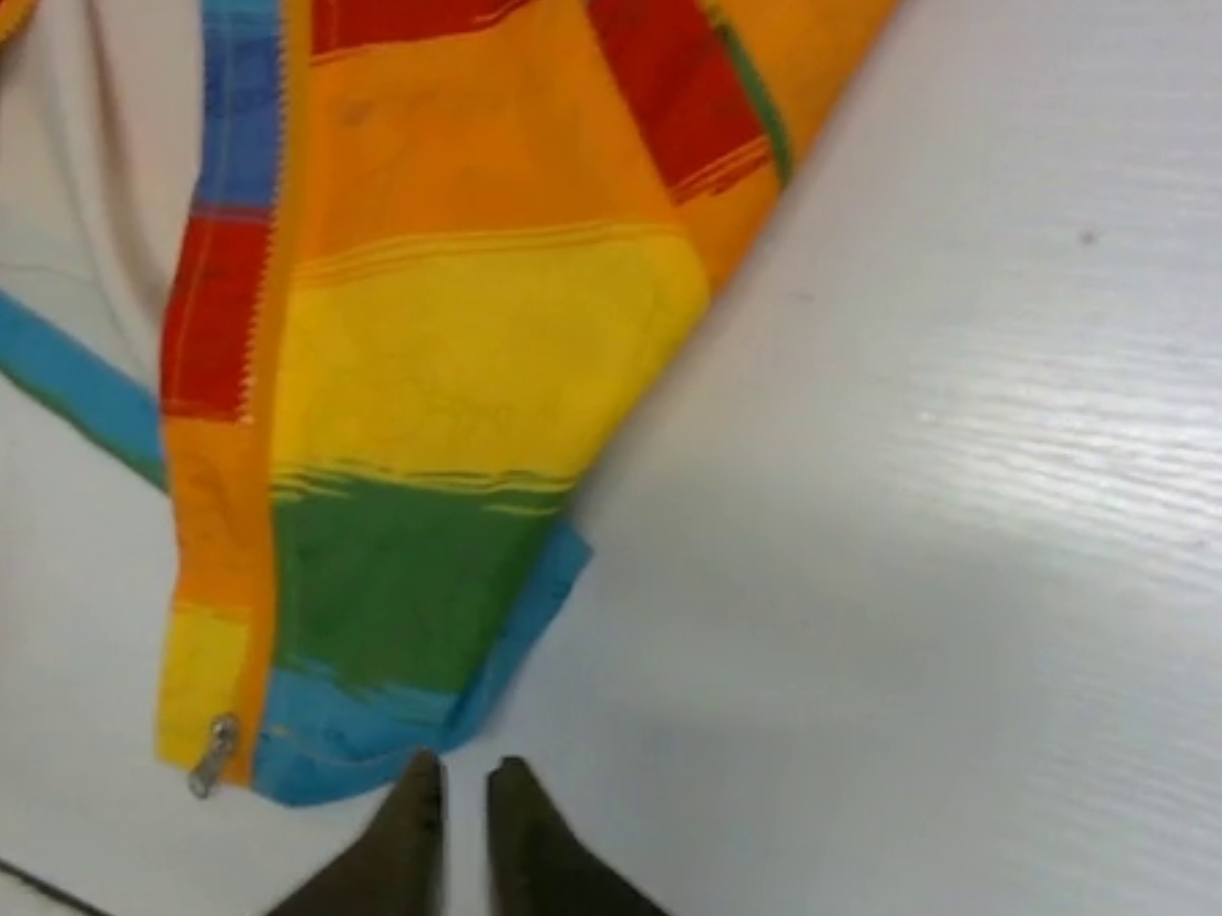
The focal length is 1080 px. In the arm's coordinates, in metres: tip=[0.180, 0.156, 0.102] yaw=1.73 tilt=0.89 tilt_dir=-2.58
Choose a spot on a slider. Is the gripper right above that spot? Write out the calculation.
Slider: pixel (214, 756)
Going straight down, the gripper lands at: (686, 686)
Offset right in the image ≈ -0.136 m
Offset up in the image ≈ -0.026 m
Image right, in the arm's axes = (cos(yaw), sin(yaw)) = (cos(1.73), sin(1.73)) = (-0.159, 0.987)
Image up, in the arm's axes = (-sin(yaw), cos(yaw)) = (-0.987, -0.159)
Move = offset right × image right + offset up × image up = -0.136 × (-0.159, 0.987) + (-0.026) × (-0.987, -0.159) = (0.047, -0.130) m
Target = tip + move = (0.180, 0.156) + (0.047, -0.130) = (0.227, 0.026) m
Length of the move = √(0.047² + (-0.130)²) = 0.138 m
Lined up (within 0.02 m)? 0.138 ≥ 0.02, so no
